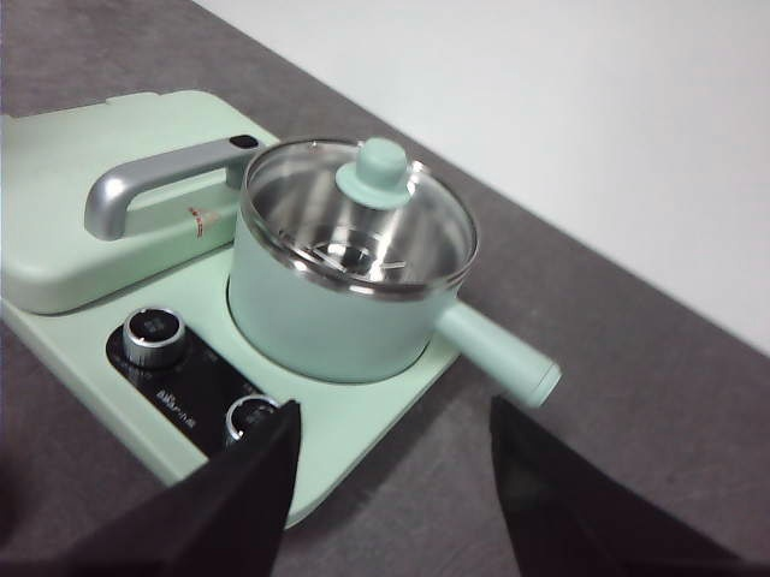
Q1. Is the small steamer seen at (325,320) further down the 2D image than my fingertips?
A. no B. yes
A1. A

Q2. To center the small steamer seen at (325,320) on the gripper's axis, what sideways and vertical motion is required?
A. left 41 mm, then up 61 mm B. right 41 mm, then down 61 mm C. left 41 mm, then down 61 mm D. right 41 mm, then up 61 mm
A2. C

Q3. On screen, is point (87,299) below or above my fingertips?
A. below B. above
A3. B

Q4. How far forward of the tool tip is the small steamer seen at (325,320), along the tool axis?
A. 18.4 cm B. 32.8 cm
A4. A

